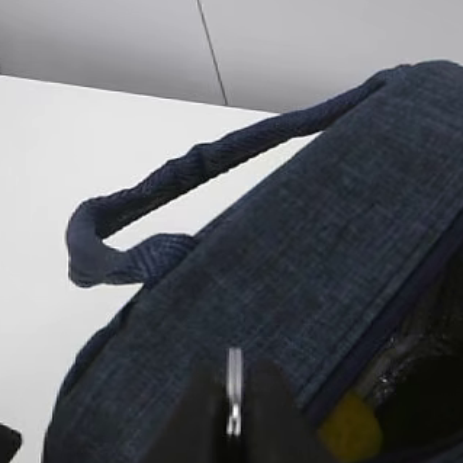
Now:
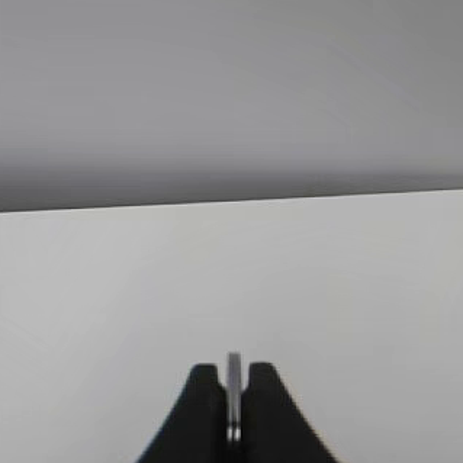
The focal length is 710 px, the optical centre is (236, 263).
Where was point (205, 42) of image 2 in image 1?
out of view
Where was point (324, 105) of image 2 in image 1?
out of view
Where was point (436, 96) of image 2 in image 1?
out of view
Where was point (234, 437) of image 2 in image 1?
on the gripper
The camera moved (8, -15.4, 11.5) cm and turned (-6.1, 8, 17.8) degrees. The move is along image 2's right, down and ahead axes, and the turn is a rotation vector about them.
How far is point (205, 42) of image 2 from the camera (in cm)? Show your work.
Same point in image 1: out of view, so can't triangulate
Depth ≈ 31.7 cm
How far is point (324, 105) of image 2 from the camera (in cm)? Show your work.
Same point in image 1: out of view, so can't triangulate
Depth ≈ 33.5 cm
